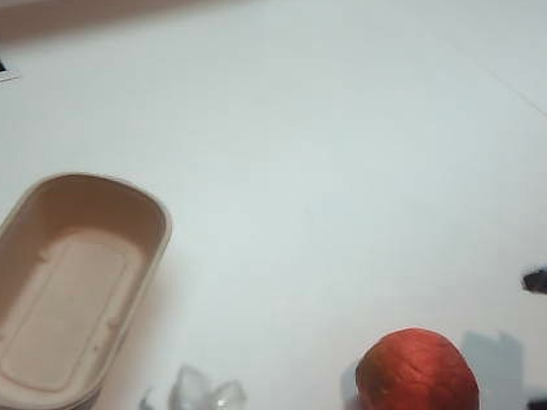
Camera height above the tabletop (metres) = 0.393
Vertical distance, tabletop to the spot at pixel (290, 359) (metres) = 0.000
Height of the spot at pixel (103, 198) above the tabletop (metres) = 0.034
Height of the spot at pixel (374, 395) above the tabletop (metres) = 0.042
